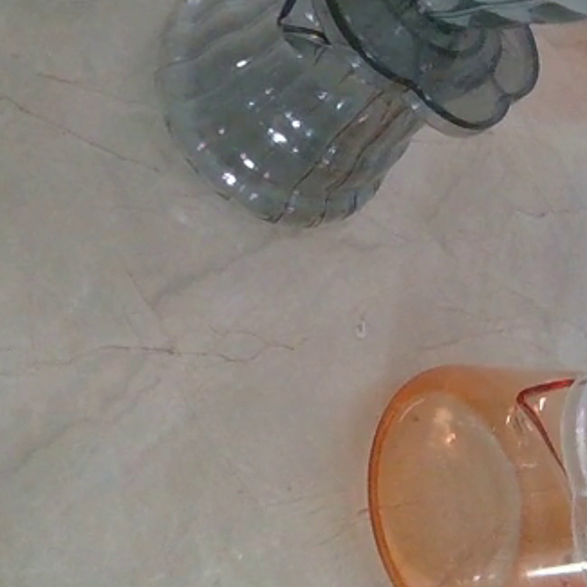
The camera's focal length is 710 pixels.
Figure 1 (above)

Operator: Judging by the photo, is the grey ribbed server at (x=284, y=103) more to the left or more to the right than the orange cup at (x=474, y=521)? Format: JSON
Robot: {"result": "left"}
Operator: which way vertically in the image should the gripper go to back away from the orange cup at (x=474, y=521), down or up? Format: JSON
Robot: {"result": "up"}
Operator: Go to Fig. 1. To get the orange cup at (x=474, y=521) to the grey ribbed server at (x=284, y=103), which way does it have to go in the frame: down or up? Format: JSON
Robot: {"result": "up"}
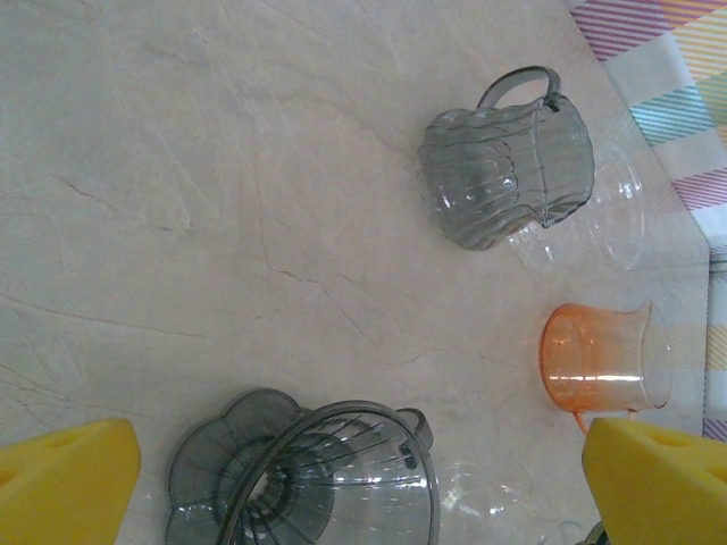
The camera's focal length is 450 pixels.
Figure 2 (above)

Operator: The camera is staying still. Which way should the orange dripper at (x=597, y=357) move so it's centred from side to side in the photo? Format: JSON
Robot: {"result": "left"}
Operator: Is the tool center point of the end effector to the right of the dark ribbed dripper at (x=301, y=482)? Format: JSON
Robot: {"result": true}
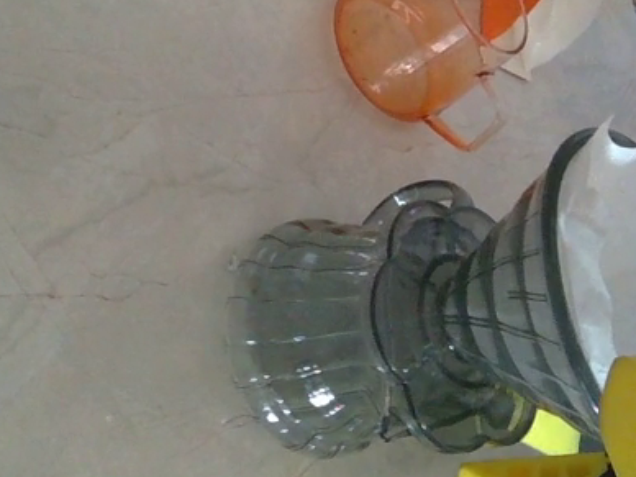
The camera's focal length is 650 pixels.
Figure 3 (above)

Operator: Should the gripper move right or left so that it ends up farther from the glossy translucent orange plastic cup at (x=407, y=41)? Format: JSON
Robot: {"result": "left"}
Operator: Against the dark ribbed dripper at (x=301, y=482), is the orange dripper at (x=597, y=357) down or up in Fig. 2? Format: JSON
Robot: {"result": "up"}
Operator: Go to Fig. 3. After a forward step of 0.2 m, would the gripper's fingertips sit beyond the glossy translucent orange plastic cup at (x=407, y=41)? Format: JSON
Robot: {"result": false}
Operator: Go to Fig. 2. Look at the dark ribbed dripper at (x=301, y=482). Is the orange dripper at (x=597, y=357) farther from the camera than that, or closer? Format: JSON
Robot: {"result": "farther"}
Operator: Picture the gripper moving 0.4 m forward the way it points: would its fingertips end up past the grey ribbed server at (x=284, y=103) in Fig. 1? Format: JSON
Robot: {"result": true}
